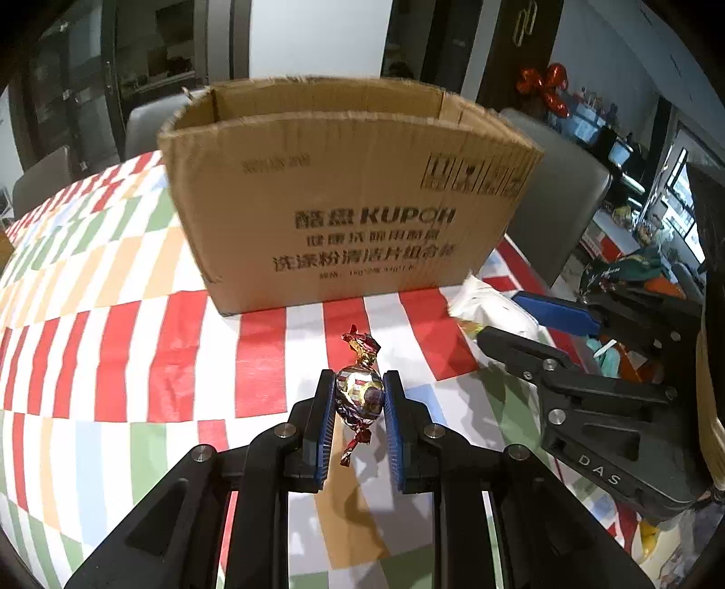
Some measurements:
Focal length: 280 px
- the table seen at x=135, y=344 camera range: 179 millimetres.
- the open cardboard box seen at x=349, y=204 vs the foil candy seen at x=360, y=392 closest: The foil candy.
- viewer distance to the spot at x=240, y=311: 206 millimetres.
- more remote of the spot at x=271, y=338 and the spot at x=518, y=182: The spot at x=271, y=338.
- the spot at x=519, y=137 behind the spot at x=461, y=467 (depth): 92 millimetres.
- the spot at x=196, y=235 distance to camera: 135 millimetres.
